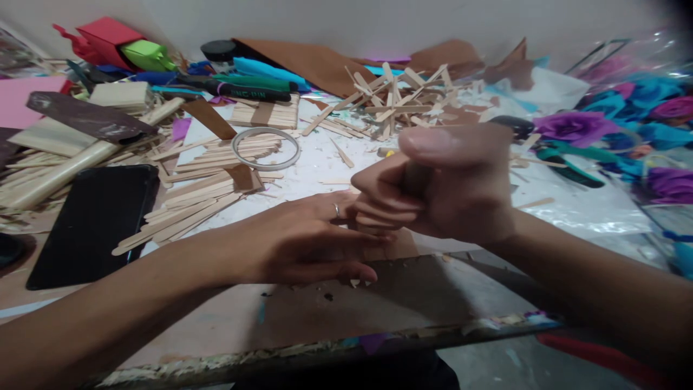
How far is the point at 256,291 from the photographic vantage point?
0.535ft

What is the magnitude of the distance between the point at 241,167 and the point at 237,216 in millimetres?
72

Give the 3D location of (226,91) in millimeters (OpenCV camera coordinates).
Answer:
(-165, -207, 252)

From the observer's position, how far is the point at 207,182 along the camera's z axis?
201 mm

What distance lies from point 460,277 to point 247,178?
27.1 centimetres

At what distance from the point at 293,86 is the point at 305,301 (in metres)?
0.380

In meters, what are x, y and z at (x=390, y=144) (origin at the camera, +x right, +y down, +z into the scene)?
(0.079, -0.111, 0.267)

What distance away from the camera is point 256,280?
4.93 inches

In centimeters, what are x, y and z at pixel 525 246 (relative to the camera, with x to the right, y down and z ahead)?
(11.2, 3.9, 10.4)

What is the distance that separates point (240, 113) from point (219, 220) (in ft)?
0.674

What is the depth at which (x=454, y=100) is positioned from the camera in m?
0.291

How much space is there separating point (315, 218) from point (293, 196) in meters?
0.084

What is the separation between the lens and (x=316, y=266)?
13.2 centimetres

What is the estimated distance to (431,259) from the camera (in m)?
0.186

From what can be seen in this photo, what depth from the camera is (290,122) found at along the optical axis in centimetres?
25.4

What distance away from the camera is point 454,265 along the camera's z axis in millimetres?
185

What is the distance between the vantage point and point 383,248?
0.171 m
